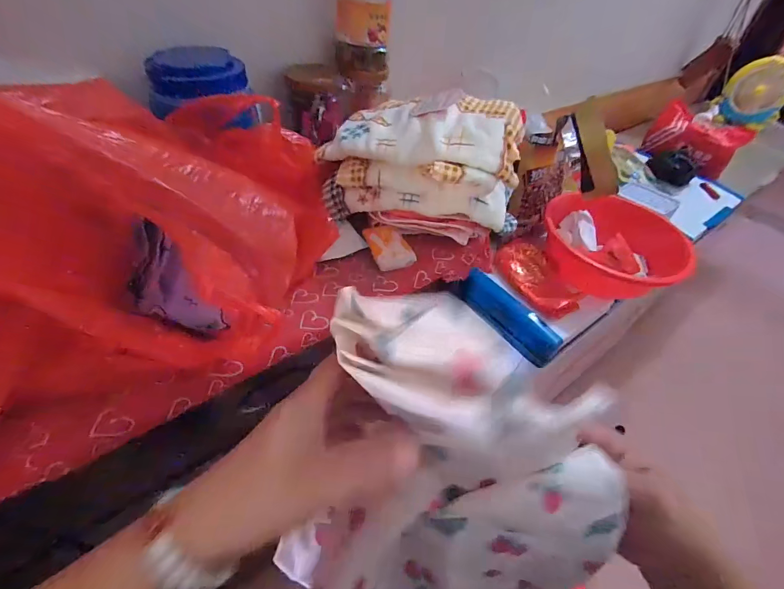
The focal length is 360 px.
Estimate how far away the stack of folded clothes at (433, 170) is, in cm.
51.5
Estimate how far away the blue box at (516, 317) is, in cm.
79.1
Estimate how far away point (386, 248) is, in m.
0.506
